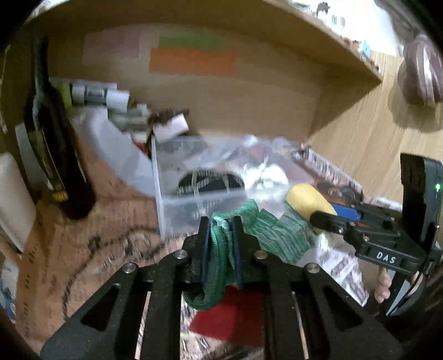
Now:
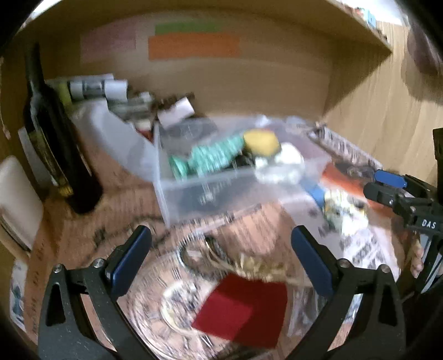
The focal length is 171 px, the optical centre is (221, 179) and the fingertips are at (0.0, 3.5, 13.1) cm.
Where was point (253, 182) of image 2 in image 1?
[242, 202]
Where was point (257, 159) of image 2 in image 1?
[246, 179]
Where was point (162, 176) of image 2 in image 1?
[162, 191]
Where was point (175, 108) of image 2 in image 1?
[171, 124]
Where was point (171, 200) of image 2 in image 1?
[168, 214]
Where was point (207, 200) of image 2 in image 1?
[200, 215]
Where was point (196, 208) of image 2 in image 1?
[189, 222]
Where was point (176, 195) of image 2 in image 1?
[173, 209]
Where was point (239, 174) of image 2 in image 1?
[231, 194]
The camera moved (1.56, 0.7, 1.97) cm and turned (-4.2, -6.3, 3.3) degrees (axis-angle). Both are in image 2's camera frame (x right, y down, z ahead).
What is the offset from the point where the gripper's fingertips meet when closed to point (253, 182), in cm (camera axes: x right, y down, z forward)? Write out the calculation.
Match in image 1: (242, 202)
Lens distortion: small
With the camera's turn undone = (242, 202) rotated by (4.2, 6.3, -3.3) degrees = (262, 188)
Parallax in x = 262 − 253 = 9 px, too small to triangulate
Depth by eye ≈ 20.2 cm
Right of the camera = (x − centre x) × depth ÷ focal length = (253 − 221) × 20.2 ÷ 171 = 3.8 cm
Down from the camera = (y − centre y) × depth ÷ focal length = (182 − 179) × 20.2 ÷ 171 = 0.4 cm
From the fingertips = (right, down, depth) − fingertips = (3.8, 0.4, 20.2) − (0.0, 3.5, 13.1) = (3.8, -3.1, 7.1) cm
Is that point where the fingertips would close? no
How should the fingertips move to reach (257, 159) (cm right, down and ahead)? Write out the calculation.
Match in image 1: (246, 179)
Lens distortion: small
With the camera's turn undone = (246, 179) rotated by (4.2, 6.3, -3.3) degrees = (265, 164)
Parallax in x = 265 − 257 = 8 px, too small to triangulate
Depth by eye ≈ 25.0 cm
Right of the camera = (x − centre x) × depth ÷ focal length = (257 − 221) × 25.0 ÷ 171 = 5.3 cm
Down from the camera = (y − centre y) × depth ÷ focal length = (159 − 179) × 25.0 ÷ 171 = -2.9 cm
From the fingertips = (right, down, depth) − fingertips = (5.3, -2.9, 25.0) − (0.0, 3.5, 13.1) = (5.3, -6.4, 11.9) cm
Is that point where the fingertips would close? no
